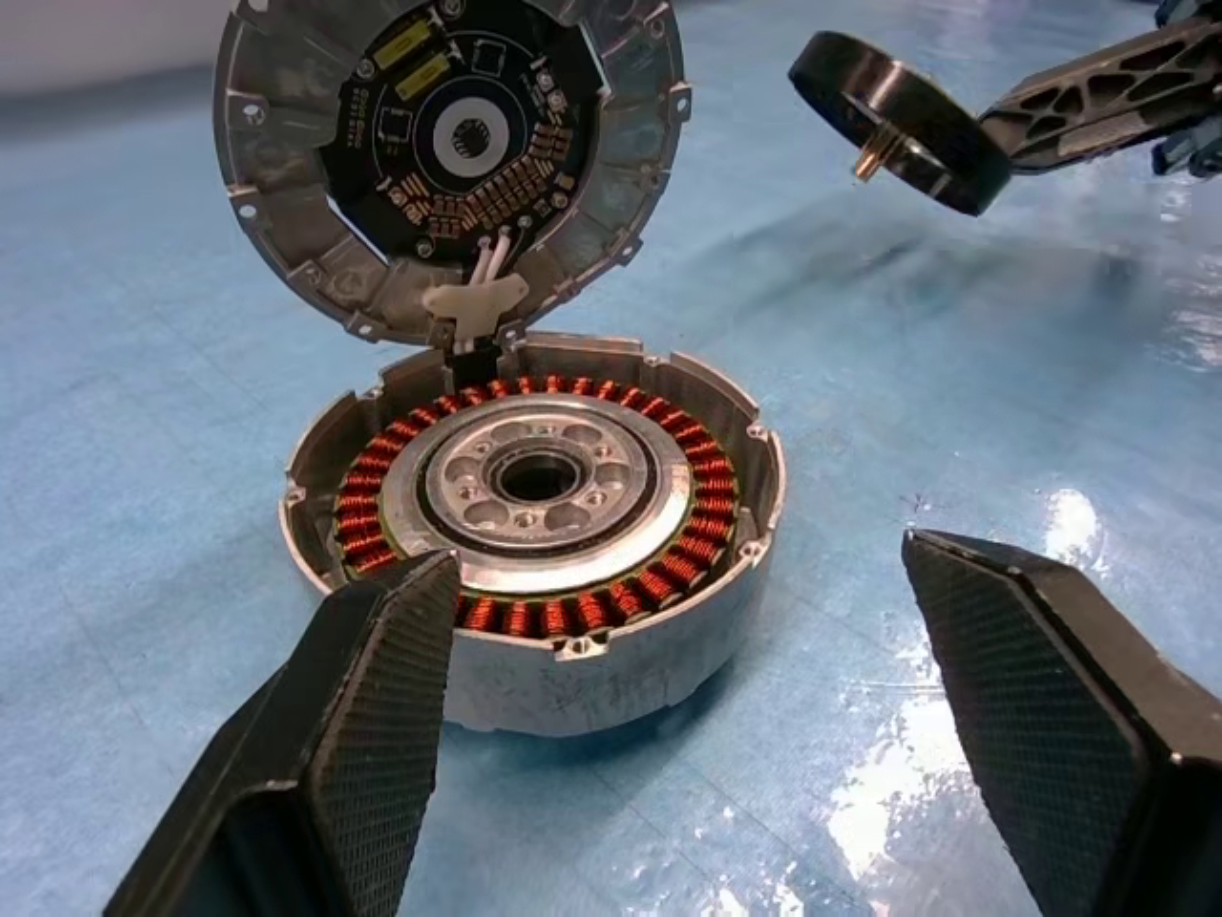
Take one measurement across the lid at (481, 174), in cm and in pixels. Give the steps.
Real size ≈ 8.6 cm
Edges: (224, 174), (667, 174)
Apparent size = 667 − 224 = 443 px
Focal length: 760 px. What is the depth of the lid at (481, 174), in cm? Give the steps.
Distance = focal length × real size ÷ apparent size = 760 × 8.6 ÷ 443 = 14.8 cm
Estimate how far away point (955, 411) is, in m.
0.207
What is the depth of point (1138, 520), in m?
0.177
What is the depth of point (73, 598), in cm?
15.5
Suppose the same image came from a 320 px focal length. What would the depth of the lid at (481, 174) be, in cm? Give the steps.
Distance = focal length × real size ÷ apparent size = 320 × 8.6 ÷ 443 = 6.2 cm
